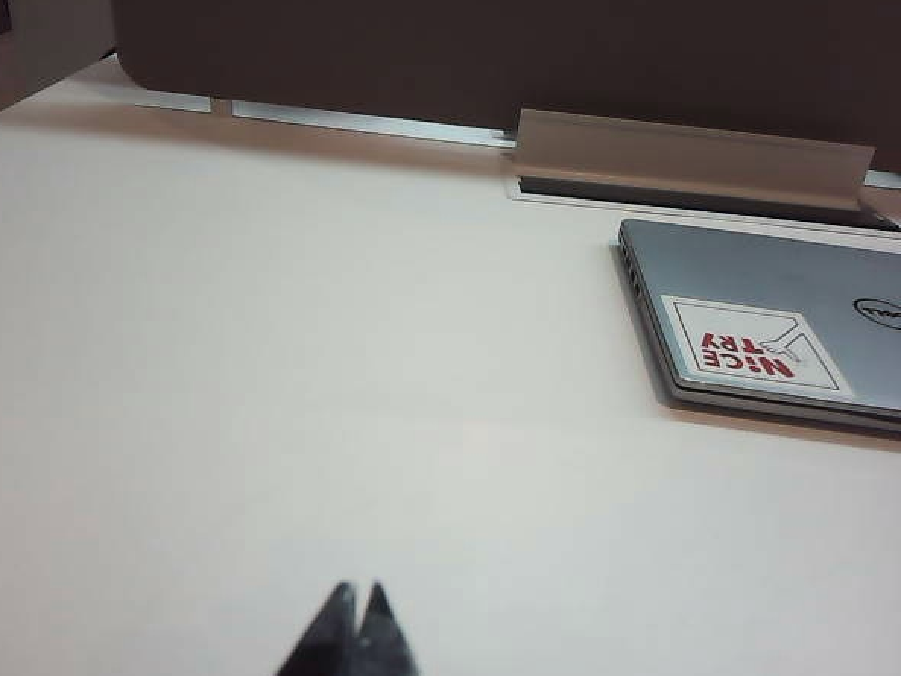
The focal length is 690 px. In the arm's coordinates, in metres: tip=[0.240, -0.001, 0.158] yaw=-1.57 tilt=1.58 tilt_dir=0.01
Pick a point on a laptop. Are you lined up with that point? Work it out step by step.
Laptop: pixel (780, 333)
Where the gripper would land if lowered straight down: below the image
Offset right in the image ≈ 0.233 m
Offset up in the image ≈ 0.317 m
Image right, in the arm's axes = (cos(yaw), sin(yaw)) = (cos(-1.57), sin(-1.57)) = (0.001, -1.000)
Image up, in the arm's axes = (-sin(yaw), cos(yaw)) = (1.000, 0.001)
Move = offset right · image right + offset up · image up = 0.233 · (0.001, -1.000) + 0.317 · (1.000, 0.001) = (0.317, -0.233) m
Goal = tip + move = (0.240, -0.001) + (0.317, -0.233) = (0.557, -0.234) m
Length of the move = √(0.317² + (-0.233)²) = 0.393 m
Lined up (within 0.02 m)? 0.393 ≥ 0.02, so no
